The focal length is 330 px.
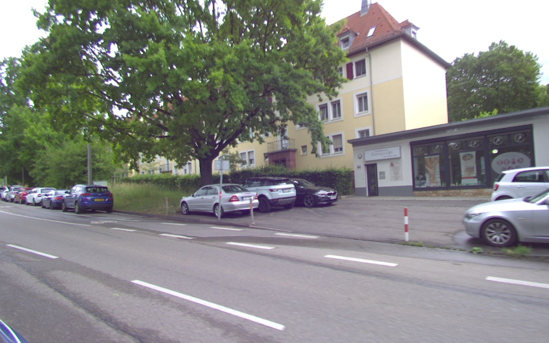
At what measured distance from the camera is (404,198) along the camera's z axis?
20.1 m

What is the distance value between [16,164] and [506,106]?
6338cm

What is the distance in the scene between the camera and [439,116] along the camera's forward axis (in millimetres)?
28252

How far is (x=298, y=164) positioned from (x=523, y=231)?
23856mm

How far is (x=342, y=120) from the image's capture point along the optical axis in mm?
27029

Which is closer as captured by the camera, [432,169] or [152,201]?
[432,169]

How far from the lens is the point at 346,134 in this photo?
26758mm

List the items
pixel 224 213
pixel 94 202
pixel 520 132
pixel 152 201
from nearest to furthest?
pixel 224 213, pixel 520 132, pixel 94 202, pixel 152 201

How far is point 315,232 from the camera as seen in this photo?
1037 centimetres

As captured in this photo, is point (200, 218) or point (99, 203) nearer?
point (200, 218)

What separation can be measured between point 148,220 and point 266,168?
18754mm

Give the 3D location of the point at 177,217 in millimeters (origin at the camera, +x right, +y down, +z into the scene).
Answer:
(-4588, 2145, 15813)

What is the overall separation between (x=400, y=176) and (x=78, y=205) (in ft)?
62.2

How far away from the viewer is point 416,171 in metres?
20.3

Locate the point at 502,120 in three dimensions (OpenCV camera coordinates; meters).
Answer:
(11.59, -2.51, 16.60)

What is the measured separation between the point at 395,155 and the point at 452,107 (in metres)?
20.4

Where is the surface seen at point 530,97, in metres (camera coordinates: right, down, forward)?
(26.29, -7.40, 33.57)

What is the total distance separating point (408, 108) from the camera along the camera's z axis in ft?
78.0

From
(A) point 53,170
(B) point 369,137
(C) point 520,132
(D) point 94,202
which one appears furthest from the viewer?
(A) point 53,170

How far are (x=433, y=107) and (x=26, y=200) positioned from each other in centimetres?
3539

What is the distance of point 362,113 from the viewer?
85.2 ft

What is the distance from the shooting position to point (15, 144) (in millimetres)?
44624
